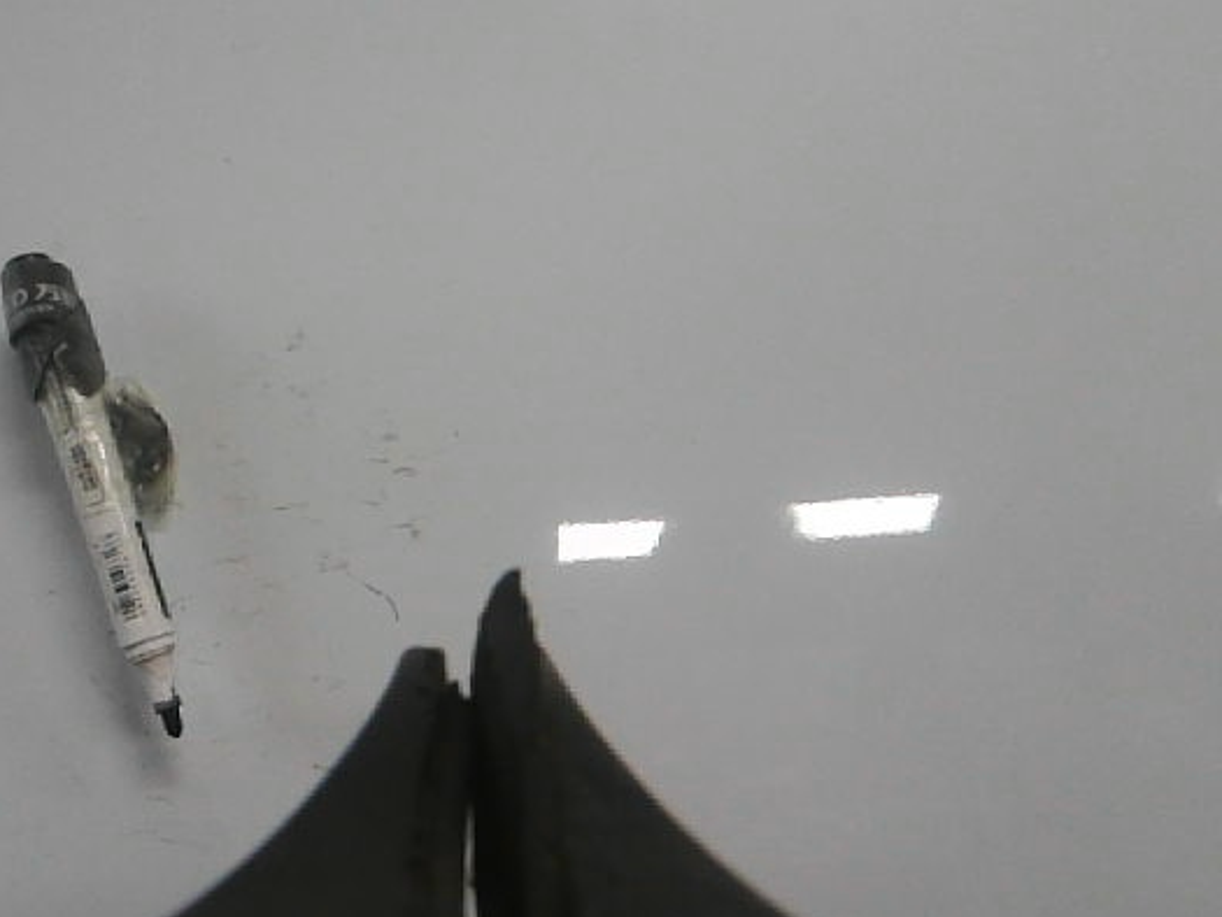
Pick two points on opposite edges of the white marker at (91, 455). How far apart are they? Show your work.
Real size ≈ 13.5 cm
Edge pixels: (24, 254), (180, 722)
Size in the image = √((180 - 24)² + (722 - 254)²) = 493 px
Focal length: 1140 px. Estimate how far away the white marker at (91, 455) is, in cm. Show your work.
Depth = focal length · real size / size in the image = 1140 · 13.5 / 493 = 31.2 cm
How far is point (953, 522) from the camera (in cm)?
33.0
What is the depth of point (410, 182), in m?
0.35
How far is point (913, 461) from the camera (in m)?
0.33
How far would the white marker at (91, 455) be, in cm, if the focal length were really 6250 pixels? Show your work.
Depth = focal length · real size / size in the image = 6250 · 13.5 / 493 = 171.1 cm
